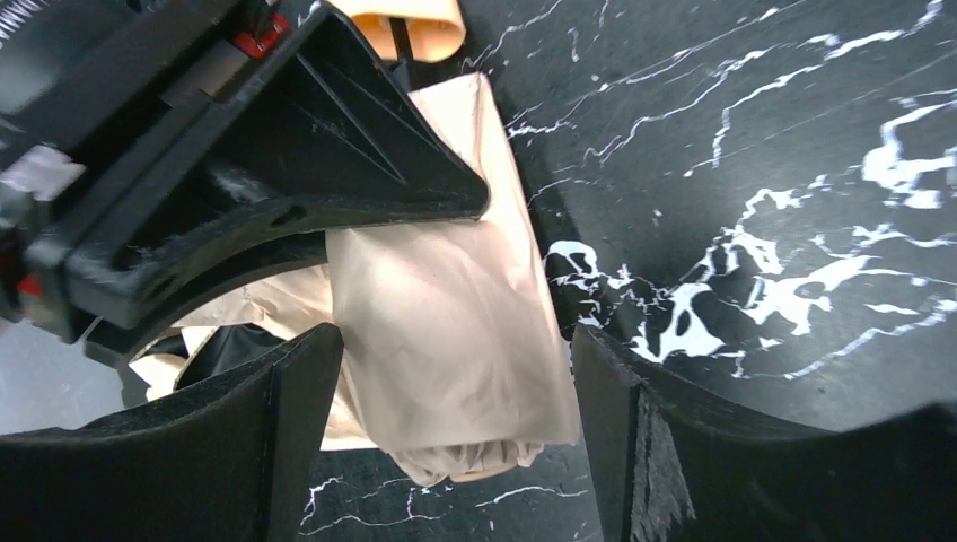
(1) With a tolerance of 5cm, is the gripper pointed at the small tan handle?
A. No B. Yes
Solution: B. Yes
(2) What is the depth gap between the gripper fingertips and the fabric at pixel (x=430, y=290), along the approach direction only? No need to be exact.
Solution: 1cm
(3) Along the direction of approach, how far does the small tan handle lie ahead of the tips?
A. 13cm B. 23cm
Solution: A. 13cm
